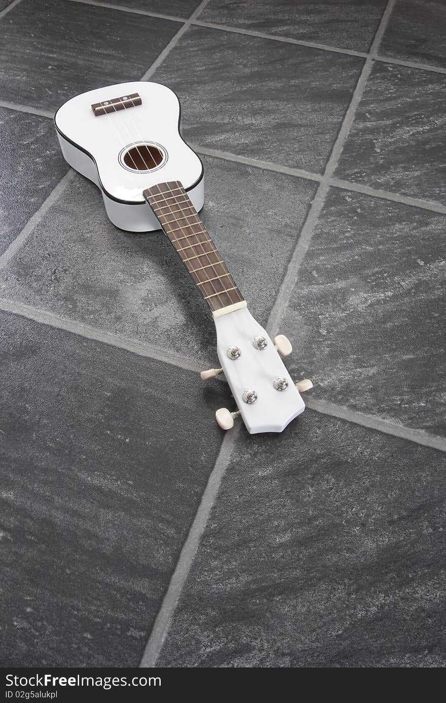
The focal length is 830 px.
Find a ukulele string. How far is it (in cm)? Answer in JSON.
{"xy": [172, 211], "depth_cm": 99.5}
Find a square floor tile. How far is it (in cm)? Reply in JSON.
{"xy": [260, 96], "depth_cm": 124.7}
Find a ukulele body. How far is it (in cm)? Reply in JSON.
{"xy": [128, 148], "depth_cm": 106.4}
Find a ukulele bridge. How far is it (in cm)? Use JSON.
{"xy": [116, 104], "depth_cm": 111.0}
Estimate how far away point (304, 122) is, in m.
1.21
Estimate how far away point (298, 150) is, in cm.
117.4
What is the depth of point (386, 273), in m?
1.05
